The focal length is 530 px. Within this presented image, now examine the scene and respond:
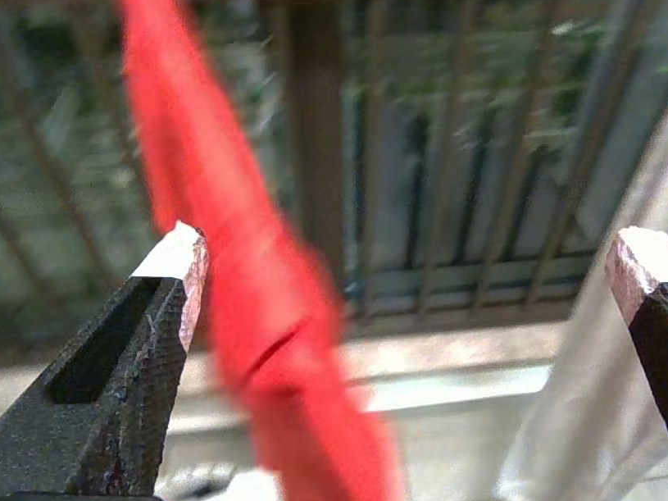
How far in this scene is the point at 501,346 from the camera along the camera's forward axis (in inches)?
45.60

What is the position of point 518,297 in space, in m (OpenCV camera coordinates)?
(0.420, 0.106, 1.175)

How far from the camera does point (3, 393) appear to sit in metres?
1.132

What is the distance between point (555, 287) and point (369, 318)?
42.0 centimetres

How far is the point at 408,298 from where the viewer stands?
1168 millimetres

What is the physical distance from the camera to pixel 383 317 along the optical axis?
1174mm

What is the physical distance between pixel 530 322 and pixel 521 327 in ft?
0.086

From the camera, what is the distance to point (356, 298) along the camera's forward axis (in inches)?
45.87

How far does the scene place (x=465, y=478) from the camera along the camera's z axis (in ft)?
3.868

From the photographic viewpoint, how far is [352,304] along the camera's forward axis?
45.87 inches

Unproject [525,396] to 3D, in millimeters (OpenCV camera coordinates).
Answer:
(481, 364, 1285)

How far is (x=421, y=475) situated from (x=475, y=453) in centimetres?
14.0

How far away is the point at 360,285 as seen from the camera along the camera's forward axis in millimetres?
1166

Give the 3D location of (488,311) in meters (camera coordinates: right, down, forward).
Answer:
(0.351, 0.137, 1.177)

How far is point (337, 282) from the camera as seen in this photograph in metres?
1.126
